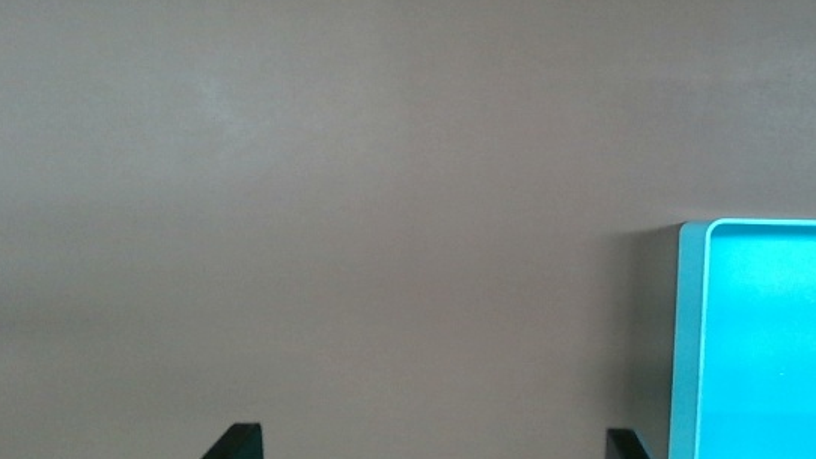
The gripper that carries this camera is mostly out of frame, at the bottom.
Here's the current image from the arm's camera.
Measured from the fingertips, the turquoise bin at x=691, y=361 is four hundred seventeen millimetres away.
